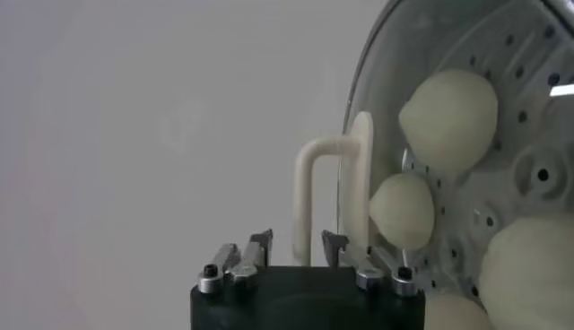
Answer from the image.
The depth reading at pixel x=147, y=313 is 55.2 centimeters.
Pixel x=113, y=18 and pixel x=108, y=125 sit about 18.1 centimeters from each other.
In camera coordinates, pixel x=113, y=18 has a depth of 49.6 centimeters.
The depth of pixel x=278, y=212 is 54.0 centimeters.
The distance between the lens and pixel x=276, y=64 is 51.3 centimeters.
